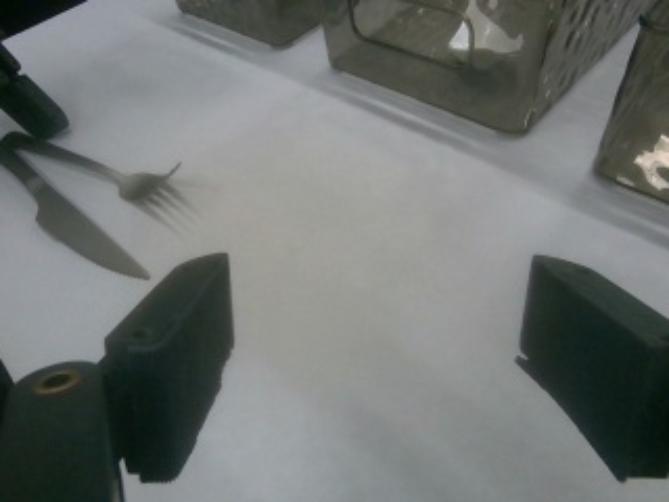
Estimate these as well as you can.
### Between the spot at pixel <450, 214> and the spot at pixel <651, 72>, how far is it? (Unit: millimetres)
97mm

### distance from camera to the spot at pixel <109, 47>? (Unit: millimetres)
402mm

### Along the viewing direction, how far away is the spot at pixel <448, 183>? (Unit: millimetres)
237mm

